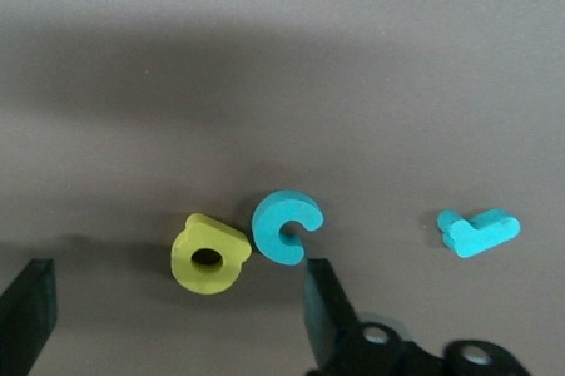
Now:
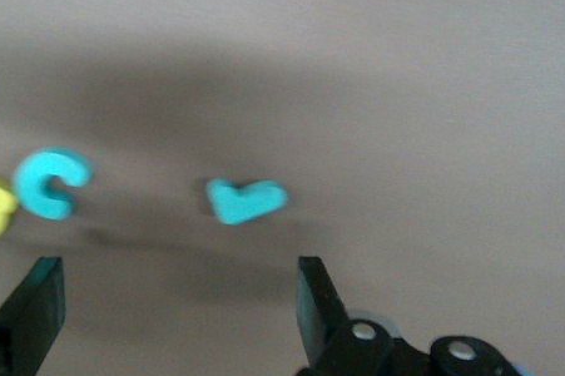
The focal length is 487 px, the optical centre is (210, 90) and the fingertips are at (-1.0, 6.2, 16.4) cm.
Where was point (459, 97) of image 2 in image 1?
out of view
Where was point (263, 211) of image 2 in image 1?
[500, 242]
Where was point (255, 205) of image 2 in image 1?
[492, 236]
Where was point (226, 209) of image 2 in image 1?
[461, 243]
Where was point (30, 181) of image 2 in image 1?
[269, 229]
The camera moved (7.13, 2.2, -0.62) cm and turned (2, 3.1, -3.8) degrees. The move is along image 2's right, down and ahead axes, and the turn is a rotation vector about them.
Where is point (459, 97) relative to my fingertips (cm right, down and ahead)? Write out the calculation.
In image 1: out of view, so can't triangulate
Depth by eye: about 19.2 cm
Right of the camera = (x - centre x) * depth / focal length = (459 - 210) * 19.2 / 487 = 9.8 cm
Down from the camera = (y - centre y) * depth / focal length = (97 - 90) * 19.2 / 487 = 0.3 cm
Offset = (right, down, depth) - fingertips = (9.8, 0.3, 19.2) - (-1.0, 6.2, 16.4) = (10.8, -5.9, 2.8) cm
Would closing now pinch that exact spot? no
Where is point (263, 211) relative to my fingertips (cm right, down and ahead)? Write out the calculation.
In image 1: (500, 242)
Lens distortion: small
Without the rotation = (500, 242) rotated by (-2, -3.1, 3.8) degrees = (458, 274)
Disparity in x = 458 - 263 = 195 px
Pixels from centre = 458 - 210 = 248 px
Depth = (focal length * move right - pixels from centre * move ahead) / disparity = (487 * 7.13 - 248 * (-0.62)) / 195 = (3472.31 - (-153.76)) / 195 = 3626.07 / 195 = 18.6 cm
Right of the camera = (x - centre x) * depth / focal length = (263 - 210) * 18.6 / 487 = 2.0 cm
Down from the camera = (y - centre y) * depth / focal length = (211 - 90) * 18.6 / 487 = 4.6 cm
Offset = (right, down, depth) - fingertips = (2.0, 4.6, 18.6) - (-1.0, 6.2, 16.4) = (3.0, -1.6, 2.2) cm
Would closing now pinch that exact spot? no
